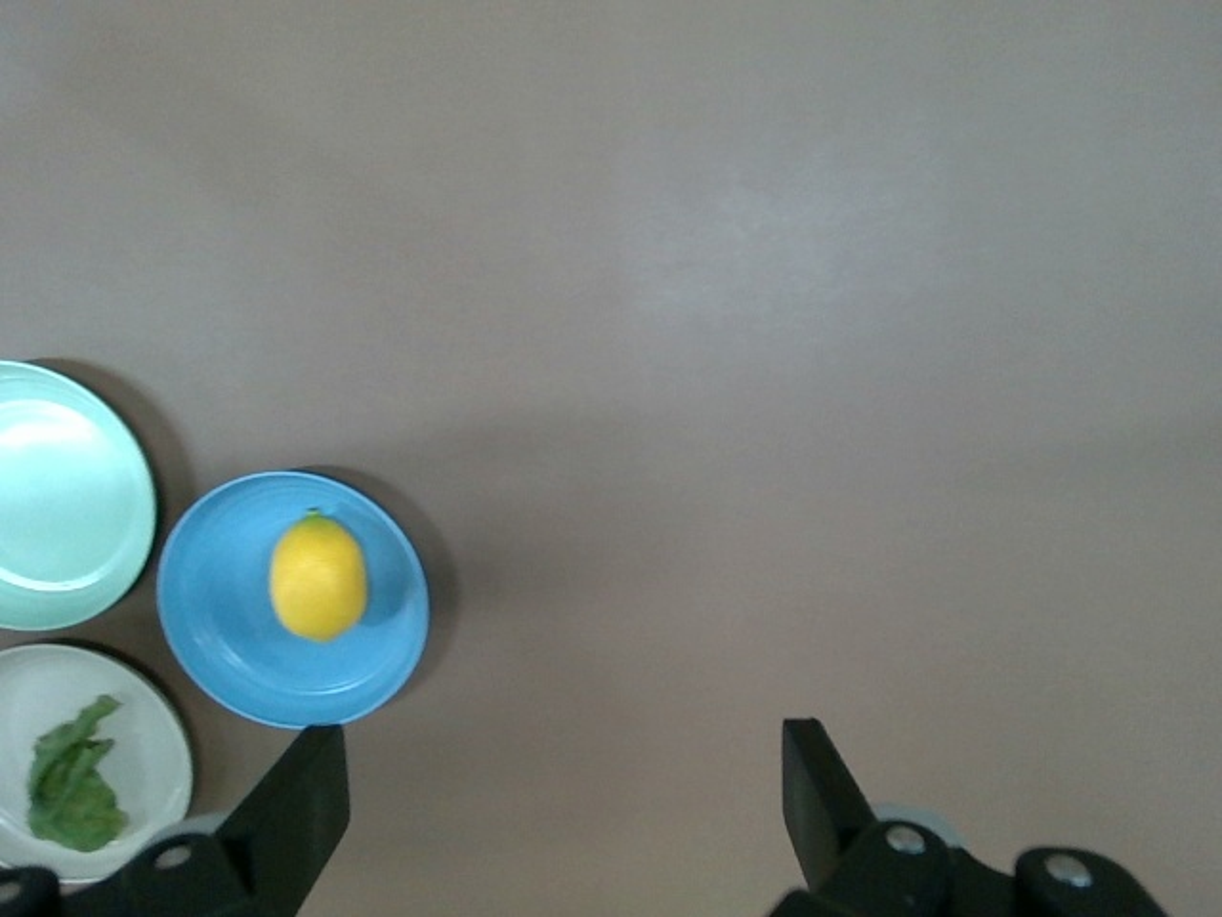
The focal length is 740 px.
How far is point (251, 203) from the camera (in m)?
0.510
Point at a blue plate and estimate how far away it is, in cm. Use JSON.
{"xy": [230, 650], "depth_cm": 54.8}
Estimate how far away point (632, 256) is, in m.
0.512
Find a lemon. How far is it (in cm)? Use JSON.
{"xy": [319, 575], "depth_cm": 48.9}
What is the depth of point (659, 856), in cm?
58.8
